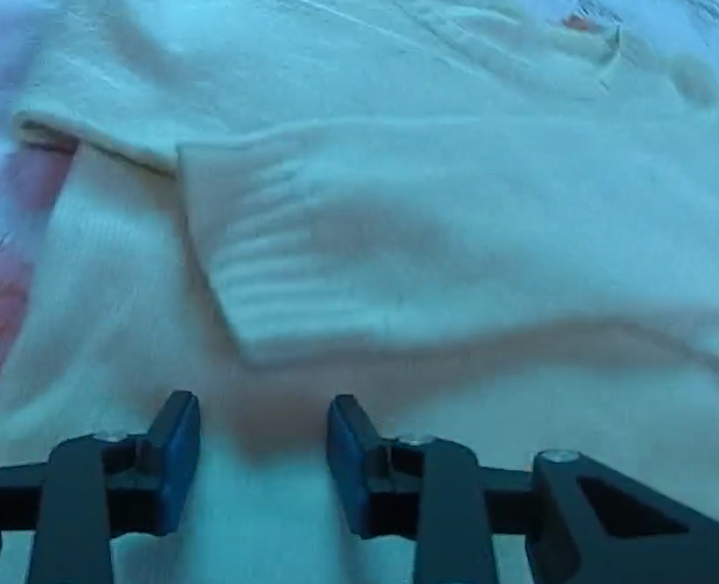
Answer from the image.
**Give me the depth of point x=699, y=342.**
8.8in

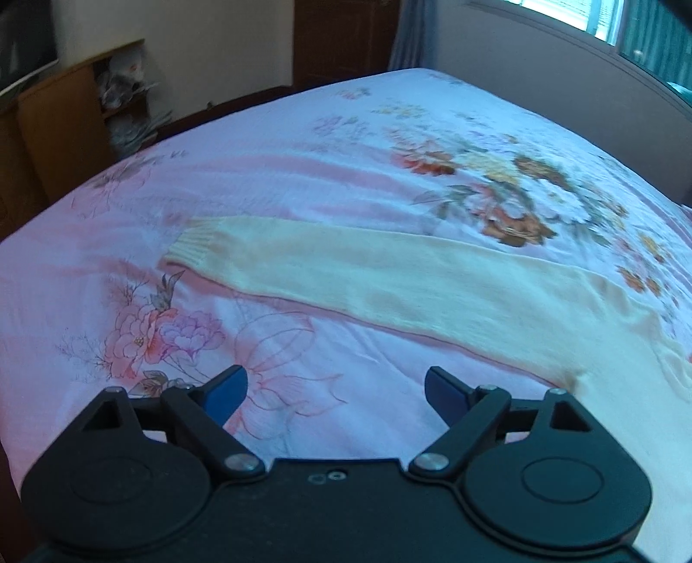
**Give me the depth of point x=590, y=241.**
13.4in

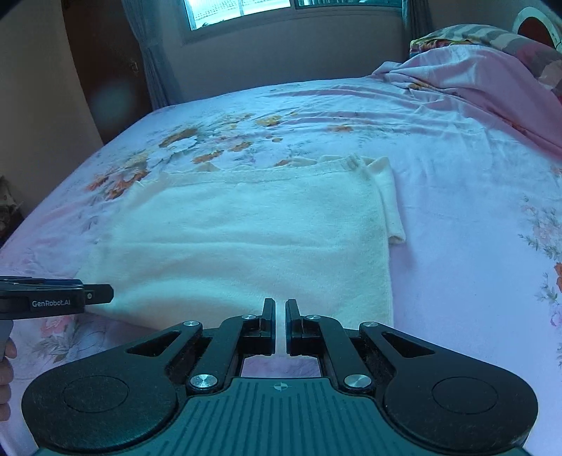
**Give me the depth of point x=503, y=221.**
9.0in

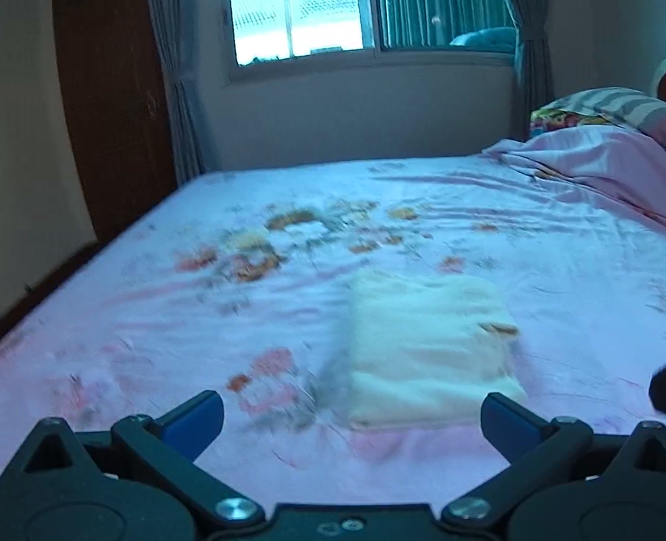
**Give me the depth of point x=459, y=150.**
79.8in

